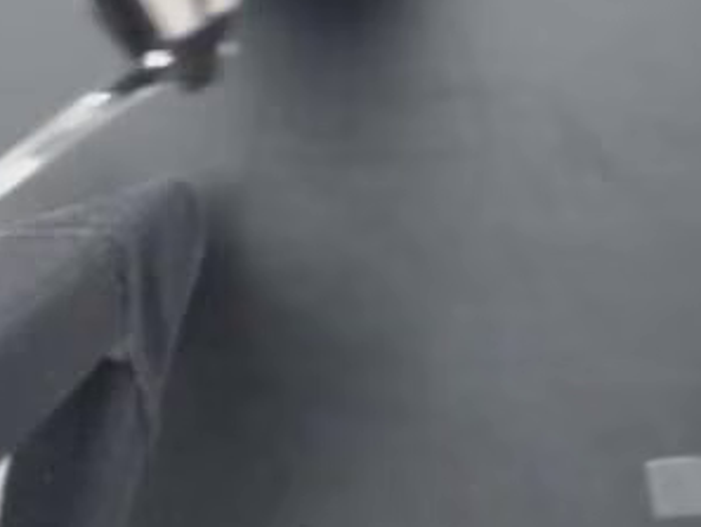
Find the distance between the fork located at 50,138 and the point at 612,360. 19.0 cm
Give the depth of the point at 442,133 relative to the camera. 49.9 cm
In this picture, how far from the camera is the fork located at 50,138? 48.6 cm
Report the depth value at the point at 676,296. 45.0 cm
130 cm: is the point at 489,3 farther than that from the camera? no
